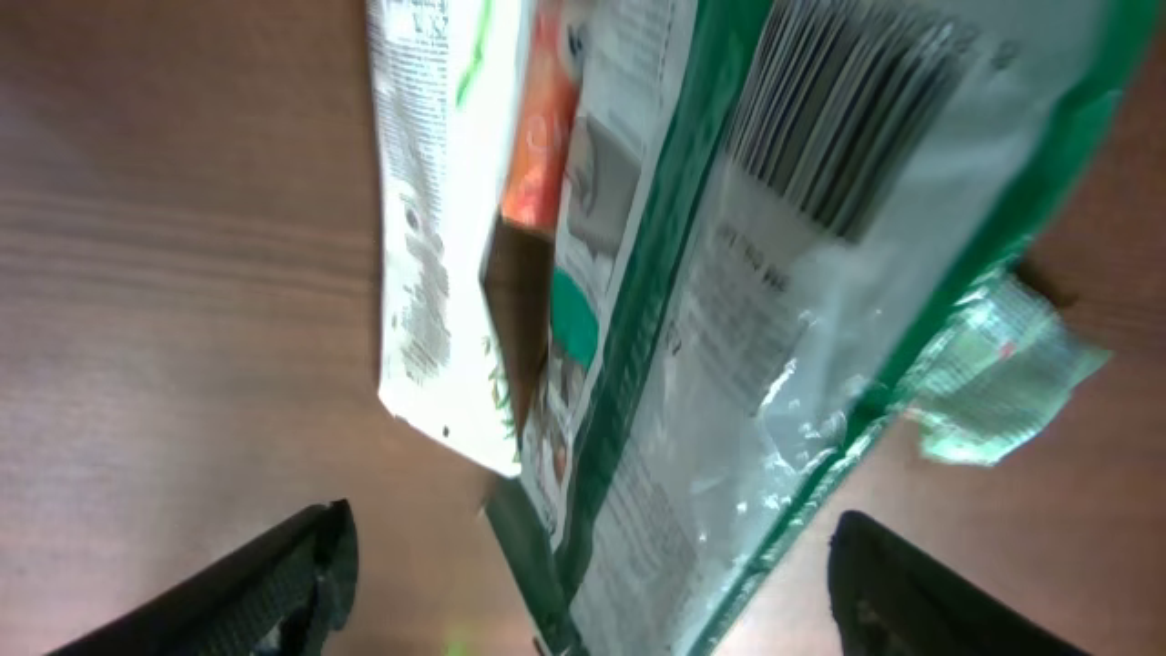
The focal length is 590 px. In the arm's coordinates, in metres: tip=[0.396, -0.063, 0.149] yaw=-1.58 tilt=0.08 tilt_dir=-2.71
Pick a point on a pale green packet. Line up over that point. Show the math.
Pale green packet: at (851, 161)
Where the gripper would land: (568, 279)
Offset right in the image ≈ 0.041 m
Offset up in the image ≈ 0.055 m
Image right, in the arm's axes = (cos(yaw), sin(yaw)) = (cos(-1.58), sin(-1.58)) = (-0.009, -1.000)
Image up, in the arm's axes = (-sin(yaw), cos(yaw)) = (1.000, -0.009)
Move = offset right * image right + offset up * image up = 0.041 * (-0.009, -1.000) + 0.055 * (1.000, -0.009) = (0.055, -0.041) m
Goal = tip + move = (0.396, -0.063) + (0.055, -0.041) = (0.451, -0.104) m
Length of the move = sqrt(0.055^2 + (-0.041)^2) = 0.069 m
Lined up already (within 0.02 m)? 0.069 >= 0.02, so no
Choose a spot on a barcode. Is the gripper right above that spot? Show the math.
Barcode: at (860, 64)
Where the gripper would land: (568, 279)
Offset right in the image ≈ 0.041 m
Offset up in the image ≈ 0.068 m
Image right, in the arm's axes = (cos(yaw), sin(yaw)) = (cos(-1.58), sin(-1.58)) = (-0.009, -1.000)
Image up, in the arm's axes = (-sin(yaw), cos(yaw)) = (1.000, -0.009)
Move = offset right * image right + offset up * image up = 0.041 * (-0.009, -1.000) + 0.068 * (1.000, -0.009) = (0.068, -0.042) m
Goal = tip + move = (0.396, -0.063) + (0.068, -0.042) = (0.464, -0.105) m
Length of the move = sqrt(0.068^2 + (-0.042)^2) = 0.080 m
Lined up (within 0.02 m)? 0.080 >= 0.02, so no
